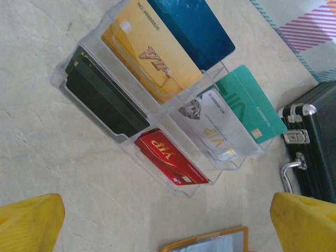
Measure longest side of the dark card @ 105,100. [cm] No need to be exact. 9
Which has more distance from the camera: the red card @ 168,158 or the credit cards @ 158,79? red card
